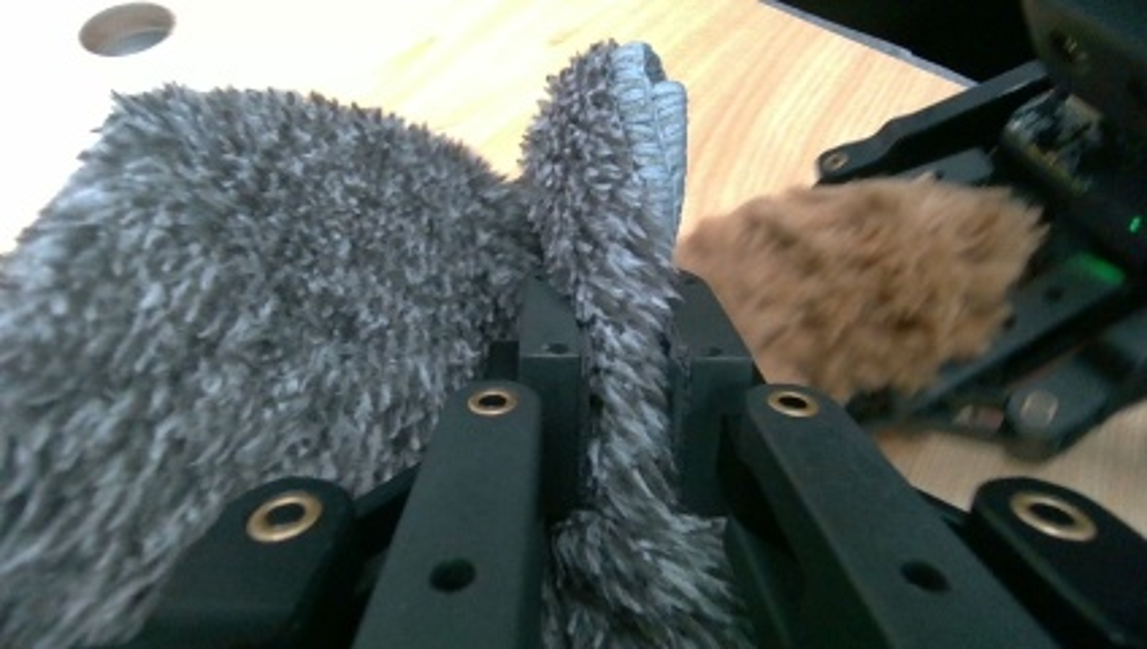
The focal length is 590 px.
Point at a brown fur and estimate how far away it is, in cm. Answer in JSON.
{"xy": [861, 271], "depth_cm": 13.6}
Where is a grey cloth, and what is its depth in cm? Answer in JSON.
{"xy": [269, 266], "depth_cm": 11.1}
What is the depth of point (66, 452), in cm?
8.9
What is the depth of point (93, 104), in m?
0.29
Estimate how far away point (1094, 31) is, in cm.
10.4
